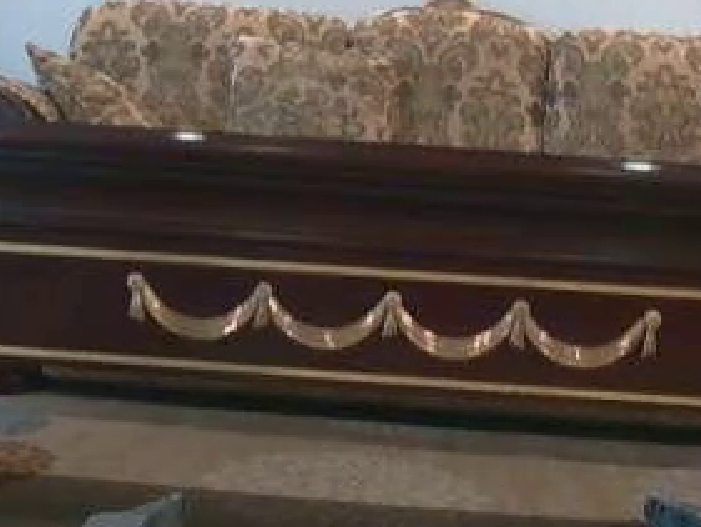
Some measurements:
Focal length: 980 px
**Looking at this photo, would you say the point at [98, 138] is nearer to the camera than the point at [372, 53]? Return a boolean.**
True

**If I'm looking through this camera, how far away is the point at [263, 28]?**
2.62 meters.

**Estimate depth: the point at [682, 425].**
1.98 meters.

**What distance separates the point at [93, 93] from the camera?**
2.21 meters.

